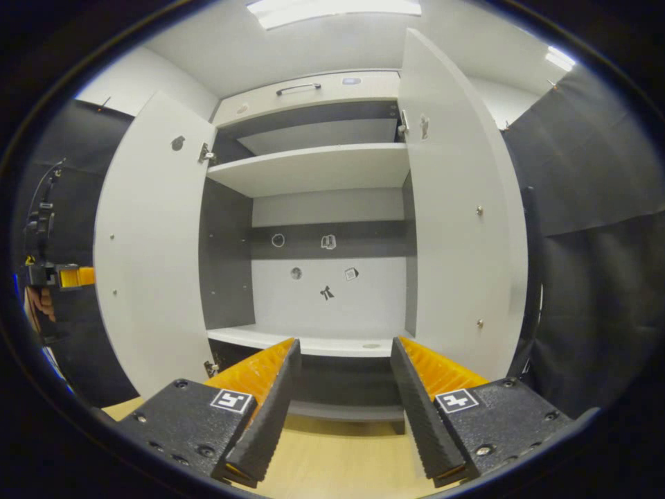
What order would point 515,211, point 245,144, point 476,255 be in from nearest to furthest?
point 515,211
point 476,255
point 245,144

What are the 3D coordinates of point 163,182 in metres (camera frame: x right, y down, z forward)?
(-0.361, -0.163, 0.350)

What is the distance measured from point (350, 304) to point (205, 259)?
1.438 ft

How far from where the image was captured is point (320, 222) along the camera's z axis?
675 mm

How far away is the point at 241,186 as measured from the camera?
1.924 ft

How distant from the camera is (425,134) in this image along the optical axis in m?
0.249

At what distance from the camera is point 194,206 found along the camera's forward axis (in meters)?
0.451

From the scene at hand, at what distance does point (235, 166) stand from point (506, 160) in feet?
1.690

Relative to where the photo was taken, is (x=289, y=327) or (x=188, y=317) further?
(x=289, y=327)

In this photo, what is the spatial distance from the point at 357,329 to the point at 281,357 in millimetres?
573

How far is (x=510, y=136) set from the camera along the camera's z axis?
29.54 inches

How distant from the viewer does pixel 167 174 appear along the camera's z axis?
35.5 cm

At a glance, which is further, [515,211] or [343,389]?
[343,389]

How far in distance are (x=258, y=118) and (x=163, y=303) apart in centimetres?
53.4

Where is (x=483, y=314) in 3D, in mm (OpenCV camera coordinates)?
(115, 56, 134)

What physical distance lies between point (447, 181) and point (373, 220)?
432 millimetres

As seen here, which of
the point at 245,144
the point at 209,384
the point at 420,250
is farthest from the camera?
the point at 245,144

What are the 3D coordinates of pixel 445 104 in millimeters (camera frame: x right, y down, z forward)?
(112, -170, 159)

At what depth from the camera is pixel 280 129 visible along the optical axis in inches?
20.13

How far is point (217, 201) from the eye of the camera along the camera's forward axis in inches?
21.07

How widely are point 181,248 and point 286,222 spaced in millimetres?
357

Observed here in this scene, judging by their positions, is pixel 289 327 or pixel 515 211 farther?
pixel 289 327

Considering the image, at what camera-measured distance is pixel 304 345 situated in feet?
1.452
